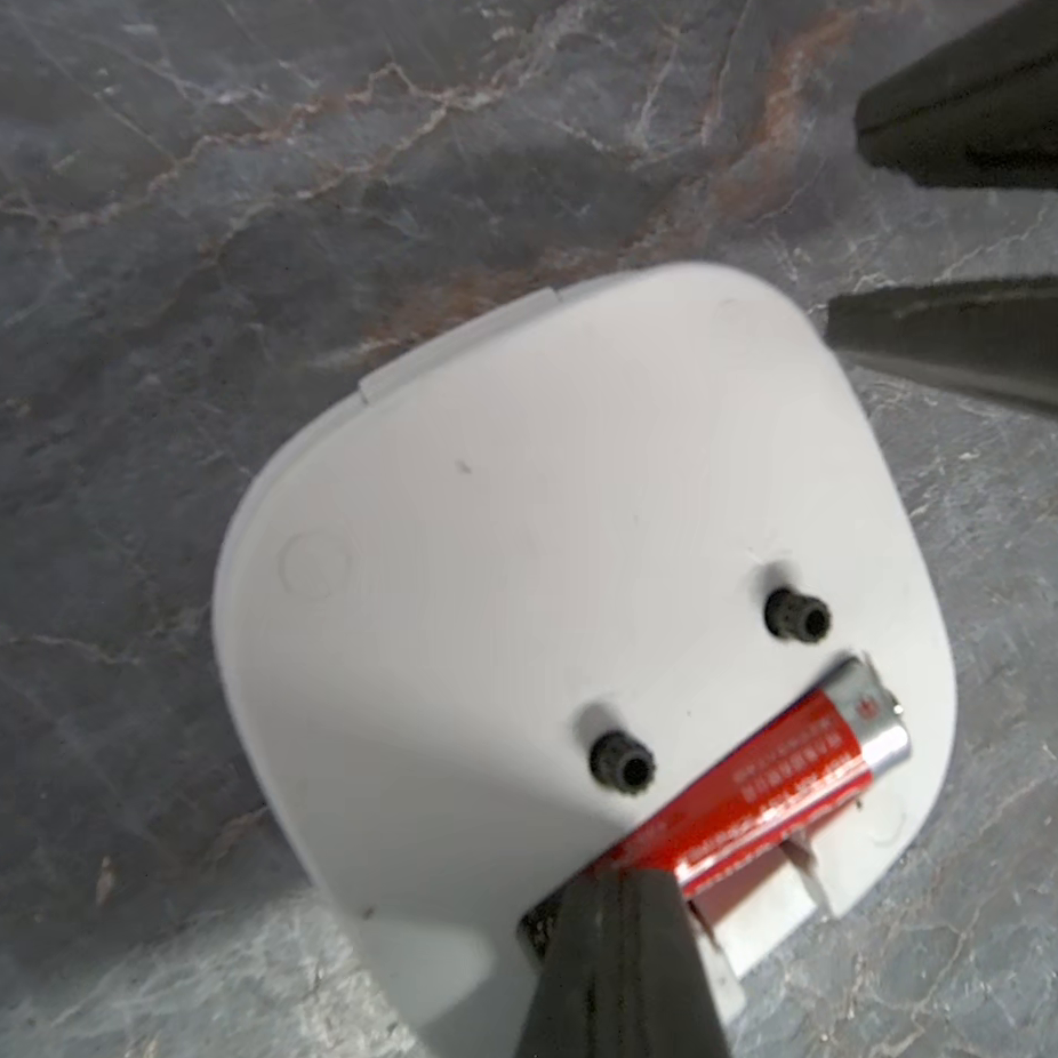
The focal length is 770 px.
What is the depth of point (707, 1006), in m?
0.072
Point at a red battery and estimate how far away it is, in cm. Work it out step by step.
Pixel: (832, 742)
Edges: (672, 872), (891, 695)
Apparent size = √((891 - 672)² + (872 - 695)²) = 282 px
Real size ≈ 3.6 cm
Distance from the camera = focal length × real size / apparent size = 770 × 3.6 / 282 = 9.8 cm
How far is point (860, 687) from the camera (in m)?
0.103
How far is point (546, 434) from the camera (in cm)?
9.0
